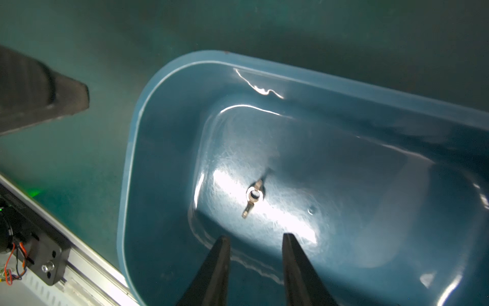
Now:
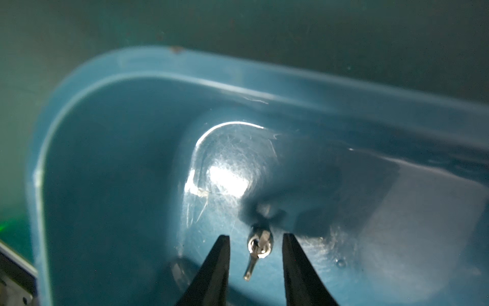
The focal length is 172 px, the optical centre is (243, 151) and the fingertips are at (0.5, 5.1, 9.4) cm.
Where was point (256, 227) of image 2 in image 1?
[254, 181]
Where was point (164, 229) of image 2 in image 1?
[185, 183]
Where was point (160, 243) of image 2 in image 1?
[181, 193]
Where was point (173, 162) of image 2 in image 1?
[197, 132]
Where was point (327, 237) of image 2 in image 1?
[302, 188]
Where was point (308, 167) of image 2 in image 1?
[290, 139]
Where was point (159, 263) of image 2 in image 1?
[179, 209]
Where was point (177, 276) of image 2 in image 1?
[192, 222]
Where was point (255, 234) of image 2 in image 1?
[253, 187]
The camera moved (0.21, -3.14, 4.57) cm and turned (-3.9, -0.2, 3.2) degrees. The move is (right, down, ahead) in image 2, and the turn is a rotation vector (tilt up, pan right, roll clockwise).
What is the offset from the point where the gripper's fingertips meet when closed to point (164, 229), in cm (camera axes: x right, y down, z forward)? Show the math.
Same point in image 1: (185, 183)
Lens distortion: small
Corrected for the turn = (185, 183) rotated by (3.9, 0.2, -3.2) degrees = (188, 174)
Disparity in y = 174 − 229 = -55 px
Pixels from centre = 174 − 151 = 23 px
Depth = (focal length × move down − pixels from centre × move ahead) / disparity = (172 × (-3.14) − 23 × 4.57) / (-55) = (-540.08 − 105.11) / (-55) = -645.19 / (-55) = 11.7 cm
Right of the camera ≈ -5.5 cm
Down from the camera ≈ 5.0 cm
Offset = (right, down, depth) − fingertips = (-5.5, 5.0, 11.7) − (0.5, 5.1, 9.4) = (-6.0, -0.1, 2.3) cm
Between the fingers? no
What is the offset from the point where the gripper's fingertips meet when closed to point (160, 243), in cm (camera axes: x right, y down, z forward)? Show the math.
Same point in image 1: (181, 193)
Lens distortion: small
Corrected for the turn = (181, 193) rotated by (3.9, 0.2, -3.2) degrees = (185, 184)
Disparity in y = 184 − 243 = -59 px
Pixels from centre = 184 − 151 = 33 px
Depth = (focal length × move down − pixels from centre × move ahead) / disparity = (172 × (-3.14) − 33 × 4.57) / (-59) = (-540.08 − 150.81) / (-59) = -690.89 / (-59) = 11.7 cm
Right of the camera ≈ -5.7 cm
Down from the camera ≈ 5.9 cm
Offset = (right, down, depth) − fingertips = (-5.7, 5.9, 11.7) − (0.5, 5.1, 9.4) = (-6.2, 0.8, 2.3) cm
Between the fingers? no
